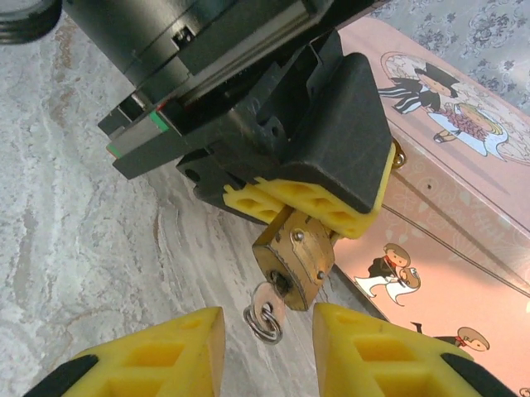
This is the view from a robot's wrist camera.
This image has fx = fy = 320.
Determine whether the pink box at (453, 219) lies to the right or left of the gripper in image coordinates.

right

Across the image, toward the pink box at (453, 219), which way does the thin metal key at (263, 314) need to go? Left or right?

right

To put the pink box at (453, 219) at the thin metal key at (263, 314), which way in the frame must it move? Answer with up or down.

down

